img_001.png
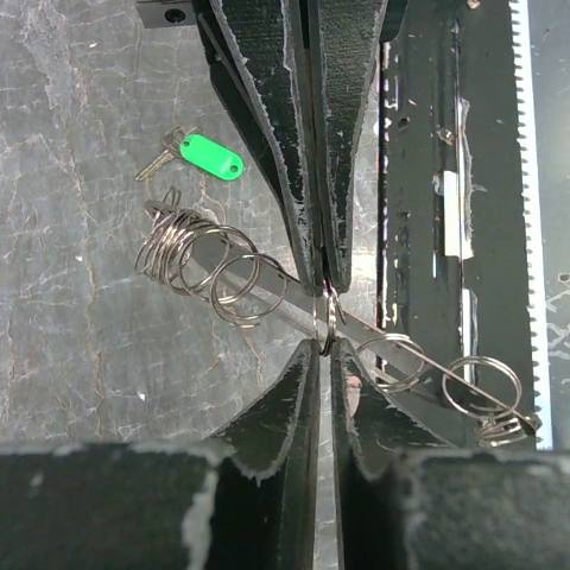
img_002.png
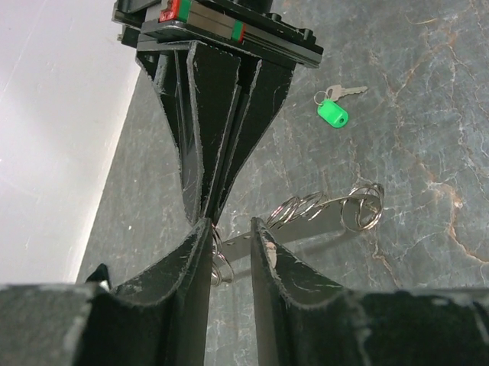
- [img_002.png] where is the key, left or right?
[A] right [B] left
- A
